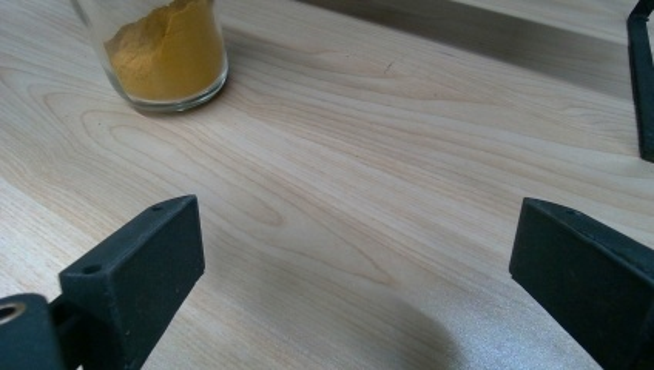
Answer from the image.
Distance of the point at (593, 327) from the lens in m? -> about 0.067 meters
In this picture, how far from the camera is the point at (650, 154) in m? -> about 0.186 meters
distance from the point at (650, 154) to the point at (593, 327) in m? -> about 0.180 meters
